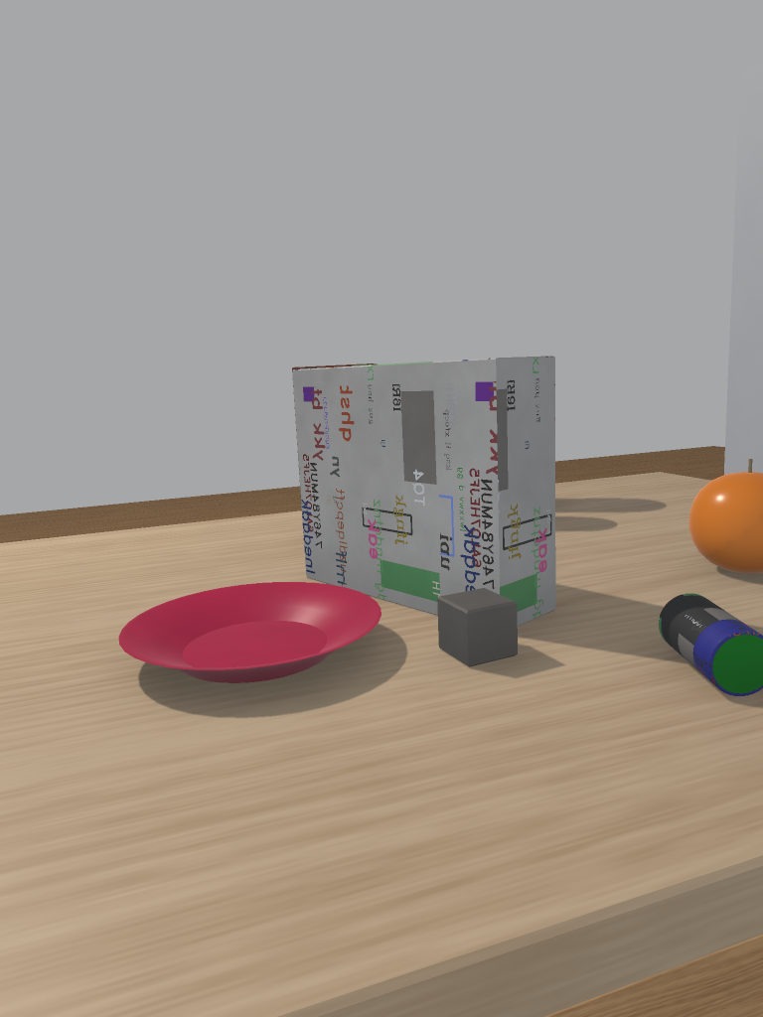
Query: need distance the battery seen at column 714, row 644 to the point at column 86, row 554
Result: Roughly 573 mm
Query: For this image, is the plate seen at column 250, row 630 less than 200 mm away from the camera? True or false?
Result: False
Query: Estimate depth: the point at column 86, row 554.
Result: Roughly 707 mm
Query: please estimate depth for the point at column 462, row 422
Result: Roughly 441 mm
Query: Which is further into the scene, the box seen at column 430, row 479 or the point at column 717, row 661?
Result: The box seen at column 430, row 479
